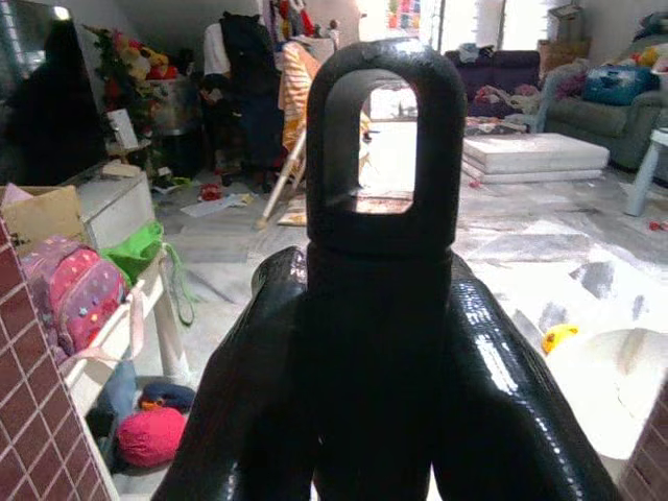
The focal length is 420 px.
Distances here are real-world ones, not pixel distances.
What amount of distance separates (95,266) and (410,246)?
85.8cm

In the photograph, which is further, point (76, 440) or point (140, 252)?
point (140, 252)

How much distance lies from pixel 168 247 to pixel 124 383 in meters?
0.369

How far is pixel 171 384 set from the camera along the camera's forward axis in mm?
1108

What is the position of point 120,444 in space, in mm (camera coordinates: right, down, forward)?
(-472, 443, 932)

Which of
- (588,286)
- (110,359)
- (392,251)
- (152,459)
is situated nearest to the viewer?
(392,251)

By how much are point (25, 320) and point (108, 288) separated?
0.311m

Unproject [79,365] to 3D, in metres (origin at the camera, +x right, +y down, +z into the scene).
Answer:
(-0.416, 0.199, 0.690)

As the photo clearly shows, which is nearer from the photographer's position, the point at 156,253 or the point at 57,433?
the point at 57,433

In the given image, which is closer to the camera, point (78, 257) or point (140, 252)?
point (78, 257)

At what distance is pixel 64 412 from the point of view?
22.00 inches

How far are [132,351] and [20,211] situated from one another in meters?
0.330

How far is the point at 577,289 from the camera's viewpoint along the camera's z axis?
5.093ft

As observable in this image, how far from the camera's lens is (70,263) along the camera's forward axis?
741 mm

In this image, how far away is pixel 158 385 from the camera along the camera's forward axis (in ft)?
3.575

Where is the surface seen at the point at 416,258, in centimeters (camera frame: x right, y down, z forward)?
(1.2, 0.2, 6.1)

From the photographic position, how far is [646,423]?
68.4cm

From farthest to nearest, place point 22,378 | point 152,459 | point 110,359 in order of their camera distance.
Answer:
point 152,459
point 110,359
point 22,378

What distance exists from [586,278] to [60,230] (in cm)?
172.1

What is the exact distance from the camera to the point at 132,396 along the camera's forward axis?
42.44 inches

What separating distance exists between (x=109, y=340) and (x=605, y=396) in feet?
3.709

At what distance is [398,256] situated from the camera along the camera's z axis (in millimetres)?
61

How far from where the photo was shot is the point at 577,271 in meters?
1.667
